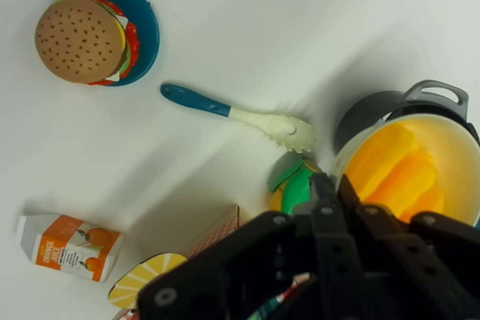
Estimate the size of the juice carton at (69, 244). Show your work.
Actual size: about 11.3 cm
Edge pixels: (17, 230), (116, 258)
Size in the image = sqrt((116 - 17)^2 + (258 - 230)^2) = 103 px
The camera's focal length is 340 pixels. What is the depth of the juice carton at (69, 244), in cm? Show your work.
Distance from the camera = focal length * actual size / size in the image = 340 * 11.3 / 103 = 37.3 cm
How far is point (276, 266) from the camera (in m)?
0.12
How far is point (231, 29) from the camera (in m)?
0.34
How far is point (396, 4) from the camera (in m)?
0.34
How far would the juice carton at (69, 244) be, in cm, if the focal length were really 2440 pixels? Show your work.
Distance from the camera = focal length * actual size / size in the image = 2440 * 11.3 / 103 = 267.7 cm
